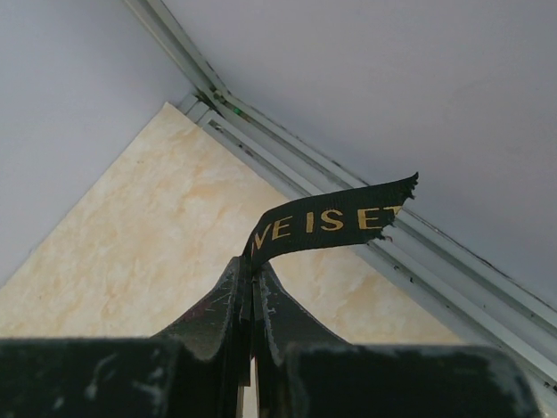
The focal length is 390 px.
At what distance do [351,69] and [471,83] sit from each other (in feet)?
0.287

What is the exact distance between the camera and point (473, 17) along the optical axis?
15.0 cm

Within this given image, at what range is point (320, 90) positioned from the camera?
0.317 meters

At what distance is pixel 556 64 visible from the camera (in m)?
0.142

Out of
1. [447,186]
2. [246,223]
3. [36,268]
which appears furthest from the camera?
[36,268]

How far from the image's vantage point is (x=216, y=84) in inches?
21.43

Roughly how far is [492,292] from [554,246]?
112 millimetres

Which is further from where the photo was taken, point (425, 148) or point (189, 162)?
point (189, 162)

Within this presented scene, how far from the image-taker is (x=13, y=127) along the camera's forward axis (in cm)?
43.3

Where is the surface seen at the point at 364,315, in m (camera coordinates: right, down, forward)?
(0.074, 0.091, 0.333)

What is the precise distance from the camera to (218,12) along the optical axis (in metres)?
0.337

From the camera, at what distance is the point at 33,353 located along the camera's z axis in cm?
3.2

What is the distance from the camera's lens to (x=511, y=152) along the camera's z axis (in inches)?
7.97

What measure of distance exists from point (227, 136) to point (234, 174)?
7.7 centimetres

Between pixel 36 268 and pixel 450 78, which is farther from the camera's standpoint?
pixel 36 268

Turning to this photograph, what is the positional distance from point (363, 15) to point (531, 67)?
0.274 ft

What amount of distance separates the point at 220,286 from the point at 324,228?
4.4 centimetres

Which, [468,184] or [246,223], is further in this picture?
[246,223]

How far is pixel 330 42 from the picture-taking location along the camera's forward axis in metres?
0.243

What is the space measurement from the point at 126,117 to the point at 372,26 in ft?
1.346

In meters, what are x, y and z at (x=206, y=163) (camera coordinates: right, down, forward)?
(-0.089, -0.056, 0.470)

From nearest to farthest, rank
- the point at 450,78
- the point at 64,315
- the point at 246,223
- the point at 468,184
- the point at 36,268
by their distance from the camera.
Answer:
the point at 450,78 < the point at 468,184 < the point at 246,223 < the point at 64,315 < the point at 36,268

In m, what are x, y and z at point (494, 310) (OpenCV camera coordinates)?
(0.183, 0.086, 0.333)
